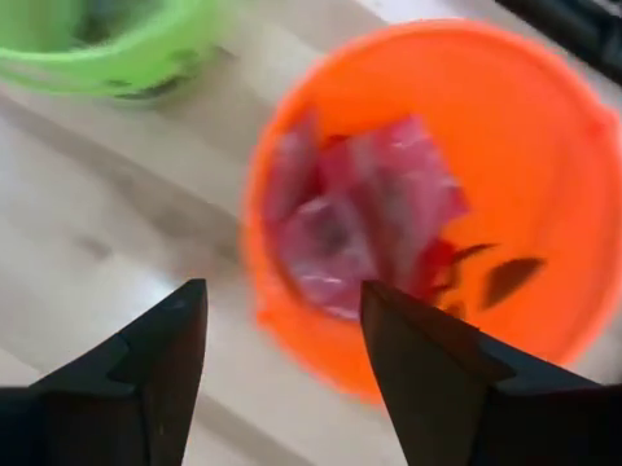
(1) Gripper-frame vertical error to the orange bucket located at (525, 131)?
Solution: It's 3.3 cm up.
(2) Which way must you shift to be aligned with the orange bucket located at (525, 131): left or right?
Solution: I'd say right.
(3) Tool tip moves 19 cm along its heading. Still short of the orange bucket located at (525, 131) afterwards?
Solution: no
